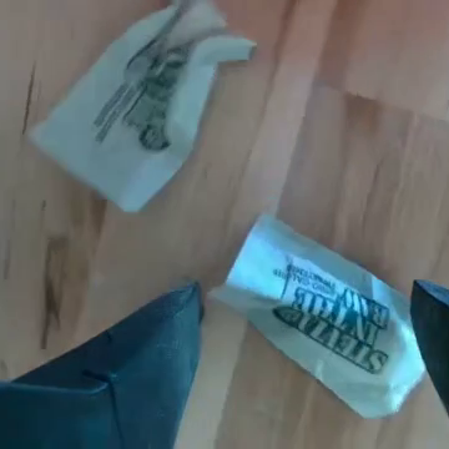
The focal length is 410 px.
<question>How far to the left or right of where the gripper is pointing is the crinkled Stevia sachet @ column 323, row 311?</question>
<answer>Right: 0.2 centimeters.</answer>
